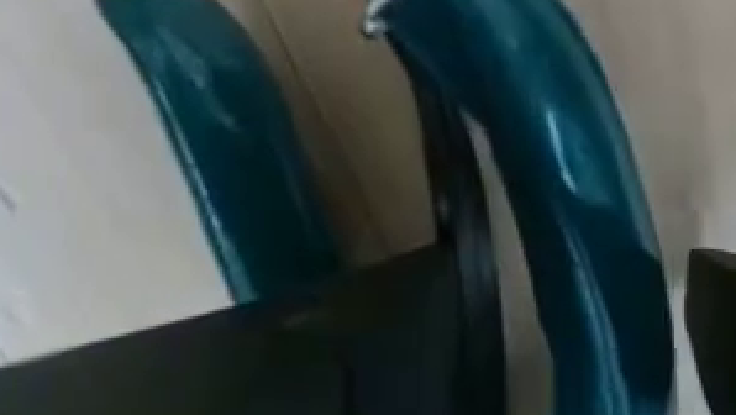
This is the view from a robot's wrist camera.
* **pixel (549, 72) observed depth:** 9 cm
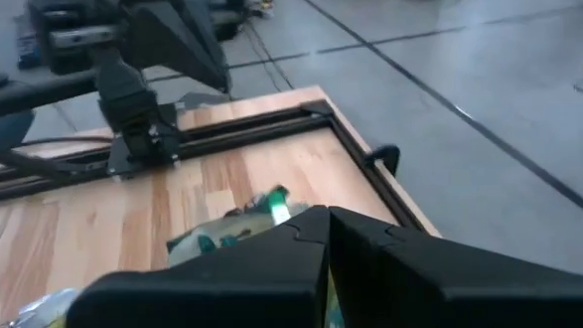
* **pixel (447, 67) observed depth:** 281 cm
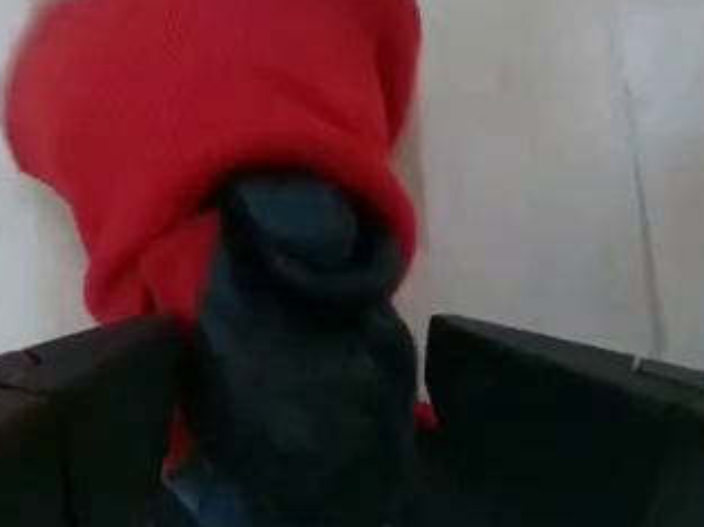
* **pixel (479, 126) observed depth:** 17 cm
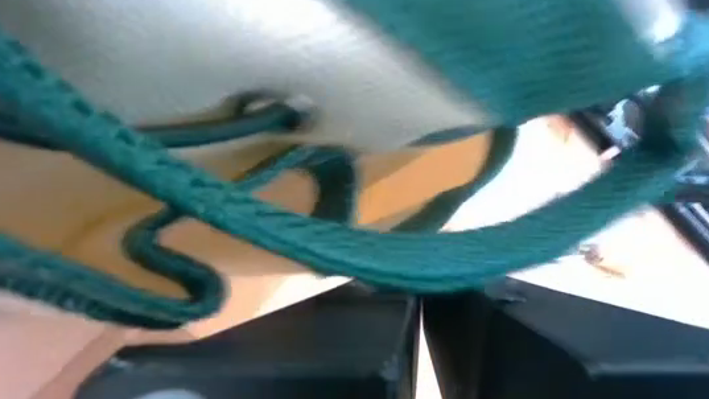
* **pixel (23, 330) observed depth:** 11 cm
